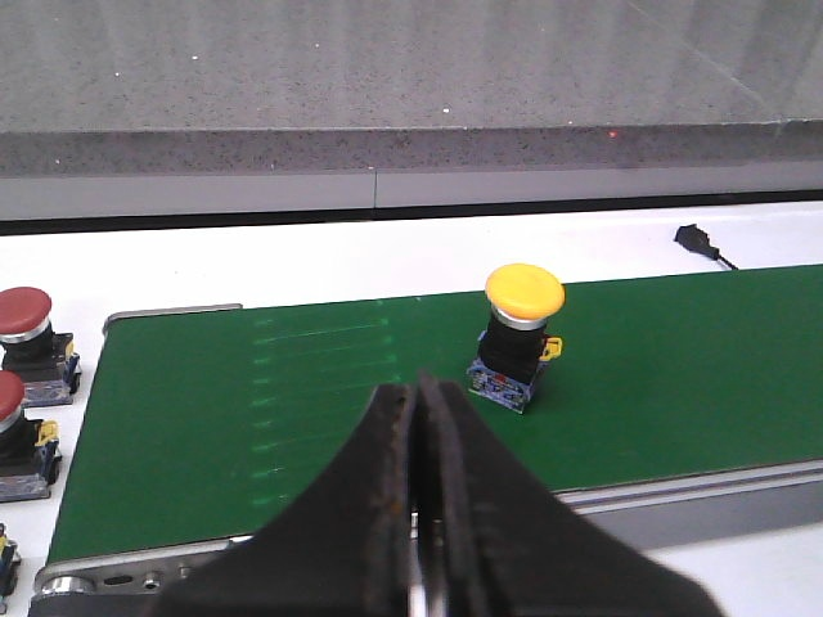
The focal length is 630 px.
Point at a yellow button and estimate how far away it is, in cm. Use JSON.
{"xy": [527, 292], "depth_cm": 30.7}
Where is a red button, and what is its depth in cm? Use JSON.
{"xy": [23, 305], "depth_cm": 37.1}
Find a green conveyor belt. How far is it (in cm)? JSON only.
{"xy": [684, 375], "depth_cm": 36.4}
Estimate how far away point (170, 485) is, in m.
0.29
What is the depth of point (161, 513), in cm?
28.4
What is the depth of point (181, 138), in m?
0.50
